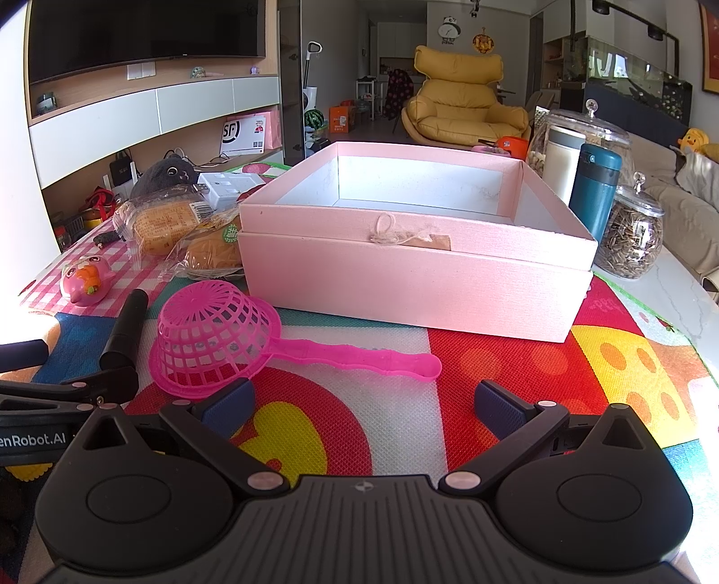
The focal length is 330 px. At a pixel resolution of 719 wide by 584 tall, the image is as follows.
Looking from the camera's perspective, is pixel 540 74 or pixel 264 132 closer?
pixel 264 132

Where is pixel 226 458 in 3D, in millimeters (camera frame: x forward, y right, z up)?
(61, -29, -33)

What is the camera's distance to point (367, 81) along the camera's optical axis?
14.745 feet

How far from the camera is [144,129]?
913 mm

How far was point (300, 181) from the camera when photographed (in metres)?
0.241

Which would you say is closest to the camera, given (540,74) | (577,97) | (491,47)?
(577,97)

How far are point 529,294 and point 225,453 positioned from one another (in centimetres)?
15.8

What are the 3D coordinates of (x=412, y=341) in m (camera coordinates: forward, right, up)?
(0.181, 0.027, -0.021)

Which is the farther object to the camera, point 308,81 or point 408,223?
point 308,81

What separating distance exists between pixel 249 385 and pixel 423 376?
0.278ft

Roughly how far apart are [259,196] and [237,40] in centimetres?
196.0

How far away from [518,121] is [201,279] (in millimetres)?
1946

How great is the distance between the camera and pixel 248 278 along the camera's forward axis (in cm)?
19.4

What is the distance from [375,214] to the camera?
0.158m

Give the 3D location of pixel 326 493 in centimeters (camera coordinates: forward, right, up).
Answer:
(5.3, -0.7, -3.4)

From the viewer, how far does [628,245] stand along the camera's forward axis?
429 mm

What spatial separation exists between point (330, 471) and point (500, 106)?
2292 mm

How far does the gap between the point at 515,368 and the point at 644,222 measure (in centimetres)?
49.0

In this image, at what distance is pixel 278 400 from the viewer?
149 millimetres

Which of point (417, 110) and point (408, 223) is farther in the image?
point (417, 110)

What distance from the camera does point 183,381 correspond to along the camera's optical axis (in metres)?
0.147

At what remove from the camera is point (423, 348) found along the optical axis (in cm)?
17.7

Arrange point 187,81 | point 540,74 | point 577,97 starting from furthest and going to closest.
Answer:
point 540,74 > point 577,97 > point 187,81
